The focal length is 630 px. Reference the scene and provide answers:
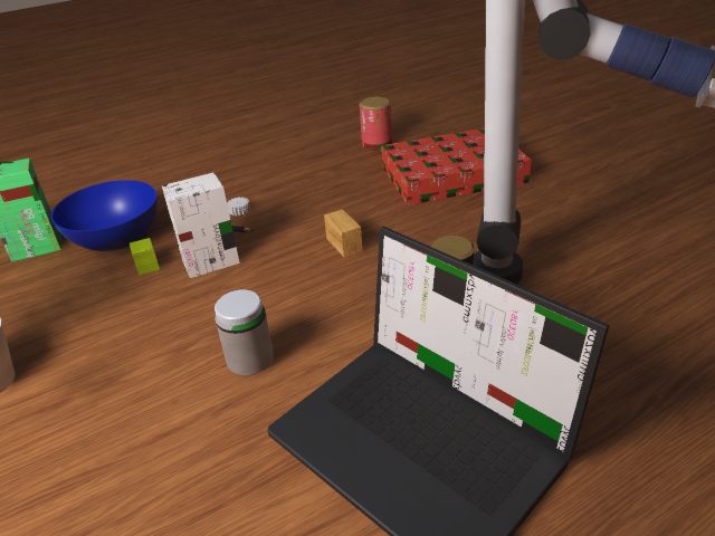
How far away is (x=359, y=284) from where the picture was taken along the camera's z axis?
108.9 centimetres

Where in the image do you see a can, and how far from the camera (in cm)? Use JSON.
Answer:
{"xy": [375, 123], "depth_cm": 147.6}

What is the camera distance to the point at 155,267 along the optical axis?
3.801ft

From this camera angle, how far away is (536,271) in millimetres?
1085

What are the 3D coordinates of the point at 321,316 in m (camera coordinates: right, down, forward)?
(-0.059, 0.079, 1.025)

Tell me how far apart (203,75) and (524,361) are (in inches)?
66.18

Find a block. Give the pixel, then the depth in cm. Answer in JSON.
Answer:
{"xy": [144, 256], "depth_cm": 113.8}

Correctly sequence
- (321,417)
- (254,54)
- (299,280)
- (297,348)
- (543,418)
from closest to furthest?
(543,418)
(321,417)
(297,348)
(299,280)
(254,54)

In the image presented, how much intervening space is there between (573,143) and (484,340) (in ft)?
2.86

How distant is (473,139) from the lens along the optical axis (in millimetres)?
1411

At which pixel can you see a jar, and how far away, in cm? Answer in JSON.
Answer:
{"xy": [244, 332], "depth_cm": 87.1}

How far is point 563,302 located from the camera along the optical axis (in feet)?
3.33

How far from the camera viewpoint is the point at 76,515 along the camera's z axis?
29.62 inches

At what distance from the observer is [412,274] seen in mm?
834

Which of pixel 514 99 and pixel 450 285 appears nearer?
pixel 450 285

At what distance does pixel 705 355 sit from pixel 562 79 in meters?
1.15

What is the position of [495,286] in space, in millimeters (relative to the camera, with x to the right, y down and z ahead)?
(163, 22, 742)

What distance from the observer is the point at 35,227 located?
120.1 centimetres

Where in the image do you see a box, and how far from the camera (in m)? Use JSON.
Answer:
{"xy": [201, 223], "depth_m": 1.089}

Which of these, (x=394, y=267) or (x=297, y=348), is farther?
(x=297, y=348)

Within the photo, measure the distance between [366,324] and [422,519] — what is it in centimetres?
35.9
